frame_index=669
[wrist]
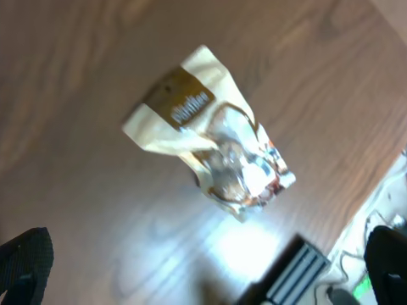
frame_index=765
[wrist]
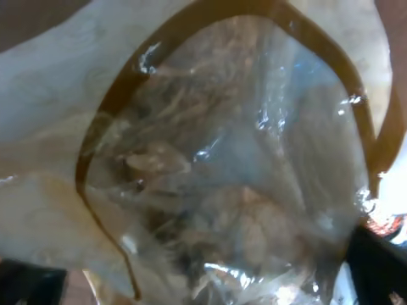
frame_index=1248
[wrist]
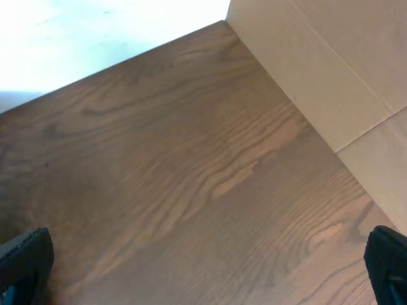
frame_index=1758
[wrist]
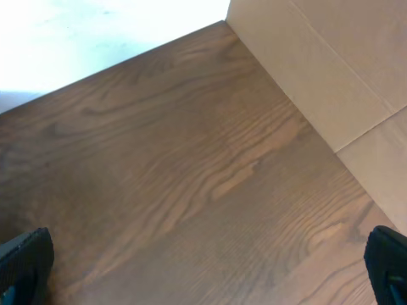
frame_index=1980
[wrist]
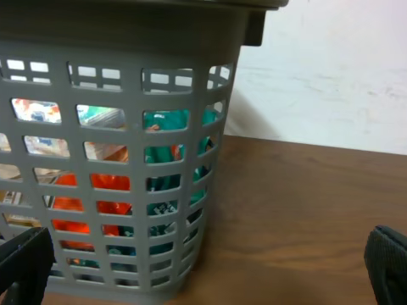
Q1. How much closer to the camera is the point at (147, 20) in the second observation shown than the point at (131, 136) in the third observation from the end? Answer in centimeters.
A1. 46.6 cm.

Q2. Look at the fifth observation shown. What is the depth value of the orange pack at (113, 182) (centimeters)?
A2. Approximately 18.5 cm.

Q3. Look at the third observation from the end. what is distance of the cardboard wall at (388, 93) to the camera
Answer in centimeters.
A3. Approximately 40.9 cm.

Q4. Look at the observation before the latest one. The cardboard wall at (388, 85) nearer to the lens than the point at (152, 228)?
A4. Yes.

